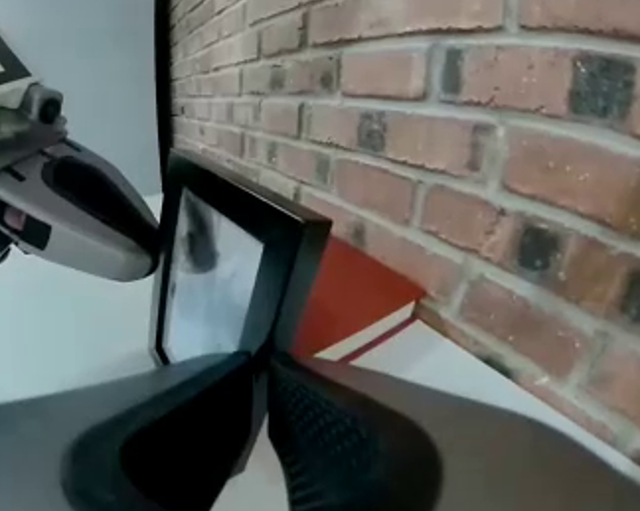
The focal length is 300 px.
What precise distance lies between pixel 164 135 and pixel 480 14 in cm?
109.7

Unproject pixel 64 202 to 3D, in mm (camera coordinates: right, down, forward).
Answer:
(-143, -26, 128)

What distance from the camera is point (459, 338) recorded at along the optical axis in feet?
0.909

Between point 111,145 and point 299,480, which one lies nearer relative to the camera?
point 299,480

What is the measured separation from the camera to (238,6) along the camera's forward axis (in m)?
0.413

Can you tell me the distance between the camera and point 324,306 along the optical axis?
0.838 ft

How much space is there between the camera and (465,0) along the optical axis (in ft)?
0.589

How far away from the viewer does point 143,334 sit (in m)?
0.239

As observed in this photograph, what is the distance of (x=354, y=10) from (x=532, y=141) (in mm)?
221

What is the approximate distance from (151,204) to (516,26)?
58.7cm

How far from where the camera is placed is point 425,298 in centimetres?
29.8

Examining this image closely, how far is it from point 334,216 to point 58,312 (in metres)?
0.332

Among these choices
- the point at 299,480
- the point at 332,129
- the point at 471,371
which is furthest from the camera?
the point at 332,129

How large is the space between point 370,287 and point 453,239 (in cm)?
8.7

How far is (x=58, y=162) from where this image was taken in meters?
0.139

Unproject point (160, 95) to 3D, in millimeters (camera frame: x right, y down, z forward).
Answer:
(-575, -585, 894)

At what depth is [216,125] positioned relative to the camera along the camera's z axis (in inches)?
23.47

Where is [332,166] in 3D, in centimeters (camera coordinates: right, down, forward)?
(1.7, -10.8, 35.4)

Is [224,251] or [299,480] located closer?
[299,480]

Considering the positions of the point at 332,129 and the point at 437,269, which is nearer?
the point at 437,269

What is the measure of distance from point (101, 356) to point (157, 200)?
0.409 metres

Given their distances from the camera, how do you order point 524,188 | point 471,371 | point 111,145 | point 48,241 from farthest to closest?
point 111,145
point 471,371
point 524,188
point 48,241

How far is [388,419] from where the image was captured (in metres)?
0.075
